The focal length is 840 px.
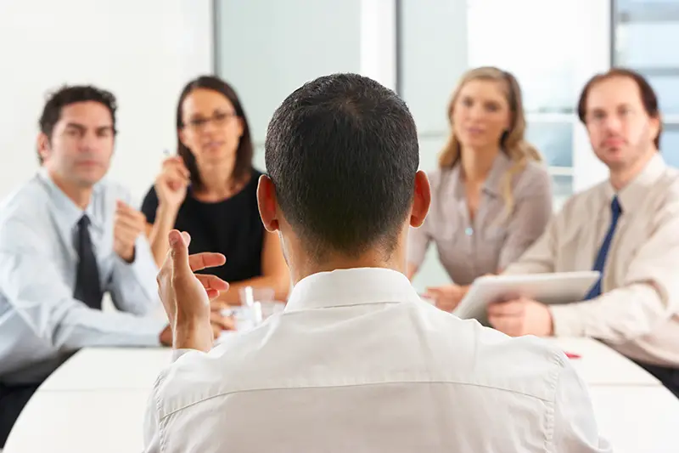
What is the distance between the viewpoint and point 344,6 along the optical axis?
4.66 metres

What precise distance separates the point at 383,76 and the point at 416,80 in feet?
0.62

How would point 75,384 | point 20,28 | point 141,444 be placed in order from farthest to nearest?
point 20,28 → point 75,384 → point 141,444

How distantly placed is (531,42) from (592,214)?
191 cm

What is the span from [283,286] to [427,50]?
228 cm

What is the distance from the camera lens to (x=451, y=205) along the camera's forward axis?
10.5ft

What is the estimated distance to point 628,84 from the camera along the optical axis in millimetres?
2697

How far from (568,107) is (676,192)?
193cm

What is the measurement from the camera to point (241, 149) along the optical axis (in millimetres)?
3066

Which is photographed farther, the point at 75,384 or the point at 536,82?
the point at 536,82

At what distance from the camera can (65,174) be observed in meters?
2.62

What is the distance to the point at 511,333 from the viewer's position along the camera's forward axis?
2092 mm

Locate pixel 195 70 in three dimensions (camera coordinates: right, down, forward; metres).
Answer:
(-0.80, -0.86, 4.64)

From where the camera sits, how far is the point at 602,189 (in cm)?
279

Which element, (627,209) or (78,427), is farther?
(627,209)

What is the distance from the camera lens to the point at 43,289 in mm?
2273

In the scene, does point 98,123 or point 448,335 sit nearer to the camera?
point 448,335

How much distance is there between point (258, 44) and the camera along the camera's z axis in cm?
472

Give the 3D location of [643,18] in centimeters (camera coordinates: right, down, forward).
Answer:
(155, -106, 425)

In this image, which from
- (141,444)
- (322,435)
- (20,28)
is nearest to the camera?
(322,435)

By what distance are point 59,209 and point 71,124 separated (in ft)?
0.93

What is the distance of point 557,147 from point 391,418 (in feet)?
12.5

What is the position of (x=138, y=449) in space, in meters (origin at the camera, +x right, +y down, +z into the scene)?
(-0.34, 0.38, 1.44)
